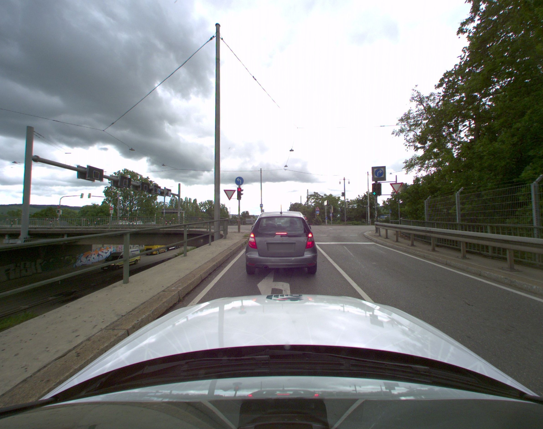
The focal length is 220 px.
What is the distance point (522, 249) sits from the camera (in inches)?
181

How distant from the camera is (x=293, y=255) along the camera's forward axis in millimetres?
5184

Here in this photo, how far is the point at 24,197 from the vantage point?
17.4 m

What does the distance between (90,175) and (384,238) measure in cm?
2680

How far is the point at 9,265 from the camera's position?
95.6 feet

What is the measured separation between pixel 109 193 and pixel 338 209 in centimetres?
7093

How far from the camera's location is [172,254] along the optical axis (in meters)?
50.7

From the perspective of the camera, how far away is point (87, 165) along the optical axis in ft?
73.1

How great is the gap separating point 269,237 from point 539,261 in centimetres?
768

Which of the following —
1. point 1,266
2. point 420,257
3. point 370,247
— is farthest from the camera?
point 1,266

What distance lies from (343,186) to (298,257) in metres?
25.8

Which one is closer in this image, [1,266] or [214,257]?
[214,257]

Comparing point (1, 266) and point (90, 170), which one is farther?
point (1, 266)

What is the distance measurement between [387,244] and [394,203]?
42910mm

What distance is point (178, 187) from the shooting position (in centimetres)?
4240

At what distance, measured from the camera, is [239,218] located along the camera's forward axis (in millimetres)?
38985

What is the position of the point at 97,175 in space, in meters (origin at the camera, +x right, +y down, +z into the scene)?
(-17.60, -3.93, 23.35)

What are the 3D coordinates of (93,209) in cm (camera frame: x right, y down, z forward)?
(-4734, -122, 6150)

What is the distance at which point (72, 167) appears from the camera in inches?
828

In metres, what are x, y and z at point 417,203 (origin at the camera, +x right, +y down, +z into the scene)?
(10.34, -0.77, 15.13)

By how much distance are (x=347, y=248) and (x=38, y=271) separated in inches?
1684

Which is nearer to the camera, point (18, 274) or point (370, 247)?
point (370, 247)

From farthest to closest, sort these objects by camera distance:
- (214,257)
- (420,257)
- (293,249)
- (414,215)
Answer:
(414,215)
(420,257)
(214,257)
(293,249)
